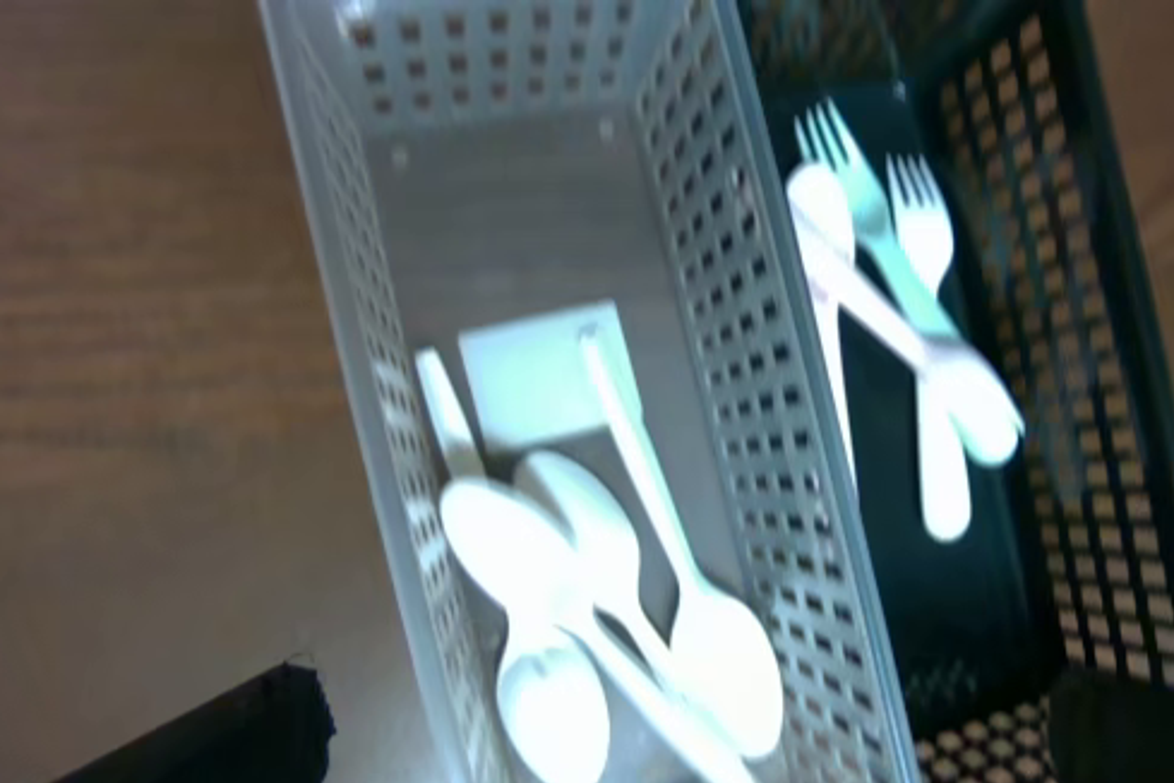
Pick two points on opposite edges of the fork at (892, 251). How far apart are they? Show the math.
Physical span ≈ 10.3 cm
Opposite edges: (807, 110), (941, 333)
Apparent span = √((941 - 807)² + (333 - 110)²) = 260 px
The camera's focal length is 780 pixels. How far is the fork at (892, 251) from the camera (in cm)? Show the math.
Distance = focal length × physical span / apparent span = 780 × 10.3 / 260 = 30.9 cm
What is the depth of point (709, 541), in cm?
30.5
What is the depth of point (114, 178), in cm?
26.3
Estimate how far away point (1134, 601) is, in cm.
28.3
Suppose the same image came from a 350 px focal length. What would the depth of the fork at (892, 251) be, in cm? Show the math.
Distance = focal length × physical span / apparent span = 350 × 10.3 / 260 = 13.9 cm
